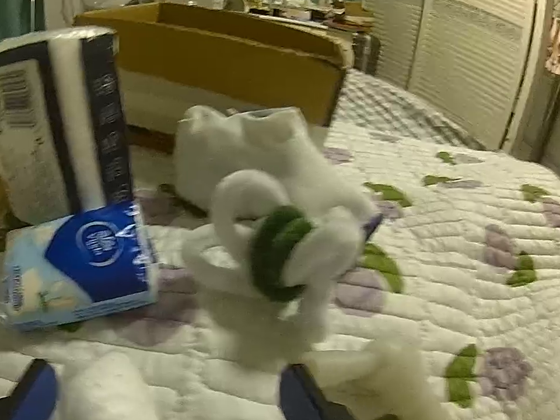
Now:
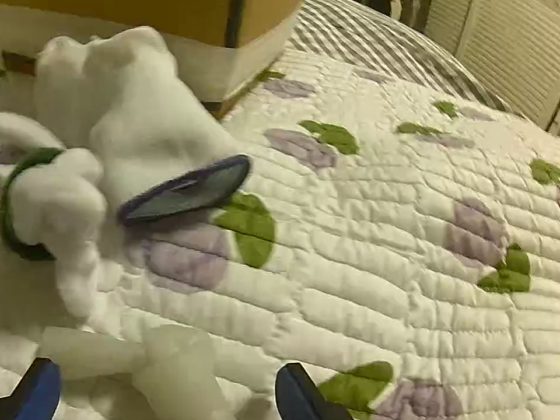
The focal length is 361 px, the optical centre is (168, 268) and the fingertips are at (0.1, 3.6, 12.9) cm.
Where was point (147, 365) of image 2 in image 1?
[382, 366]
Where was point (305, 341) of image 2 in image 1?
[436, 336]
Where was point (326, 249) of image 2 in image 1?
[428, 275]
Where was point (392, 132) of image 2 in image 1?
[422, 185]
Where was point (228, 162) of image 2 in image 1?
[375, 219]
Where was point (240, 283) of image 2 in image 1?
[395, 305]
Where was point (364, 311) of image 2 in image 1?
[456, 312]
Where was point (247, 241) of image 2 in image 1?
[386, 276]
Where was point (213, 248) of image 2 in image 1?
[370, 283]
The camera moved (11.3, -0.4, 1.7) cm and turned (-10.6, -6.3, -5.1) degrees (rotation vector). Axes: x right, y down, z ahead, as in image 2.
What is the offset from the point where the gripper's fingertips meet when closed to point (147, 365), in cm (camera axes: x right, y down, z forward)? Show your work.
In image 1: (382, 366)
Lens distortion: too large to triangulate
Depth by eye ≈ 11.2 cm
Right of the camera = (x - centre x) * depth / focal length = (147 - 168) * 11.2 / 361 = -0.7 cm
Down from the camera = (y - centre y) * depth / focal length = (365 - 268) * 11.2 / 361 = 3.0 cm
Offset = (right, down, depth) - fingertips = (-0.7, 3.0, 11.2) - (0.1, 3.6, 12.9) = (-0.8, -0.6, -1.7) cm
Would closing now pinch that exact spot? yes
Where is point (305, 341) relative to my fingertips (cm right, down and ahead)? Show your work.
In image 1: (436, 336)
Lens distortion: too large to triangulate
Depth by eye ≈ 13.0 cm
Right of the camera ≈ 5.3 cm
Down from the camera ≈ 2.8 cm
Offset = (right, down, depth) - fingertips = (5.3, 2.8, 13.0) - (0.1, 3.6, 12.9) = (5.2, -0.8, 0.1) cm
Would closing now pinch that exact spot? no
